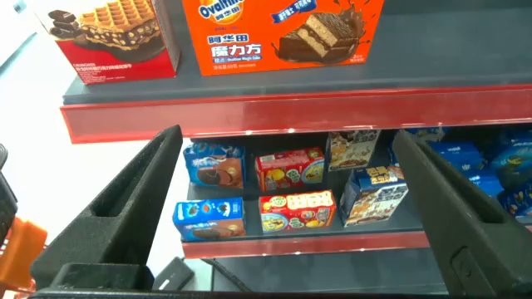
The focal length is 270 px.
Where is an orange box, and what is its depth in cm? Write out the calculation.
Location: (283, 33)
Endpoints: (192, 37), (372, 37)
Span in pixels = 372 - 192 = 180 px
Physical span ≈ 16.9 cm
Distance = focal length * physical span / span in pixels = 270 * 16.9 / 180 = 25.4 cm
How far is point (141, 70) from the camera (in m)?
0.266
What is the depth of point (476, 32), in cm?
31.5
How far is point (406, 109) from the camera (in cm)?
27.4
